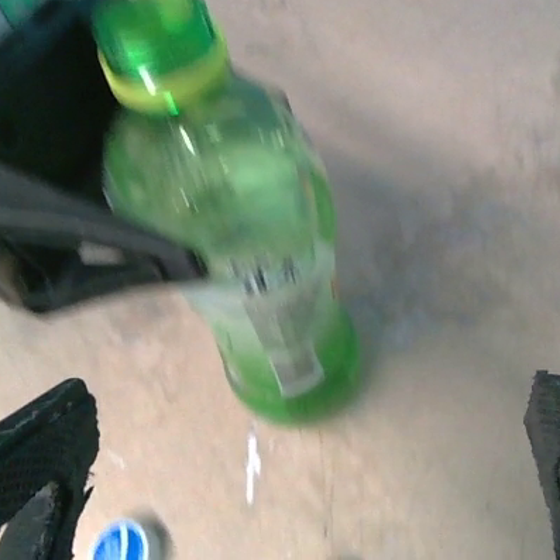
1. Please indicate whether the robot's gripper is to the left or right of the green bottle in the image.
Right
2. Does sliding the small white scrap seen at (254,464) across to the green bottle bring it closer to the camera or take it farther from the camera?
Closer
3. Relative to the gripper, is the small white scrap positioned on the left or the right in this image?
Left
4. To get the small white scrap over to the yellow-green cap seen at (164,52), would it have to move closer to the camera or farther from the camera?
Closer
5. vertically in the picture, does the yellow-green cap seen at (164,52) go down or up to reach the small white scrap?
Down
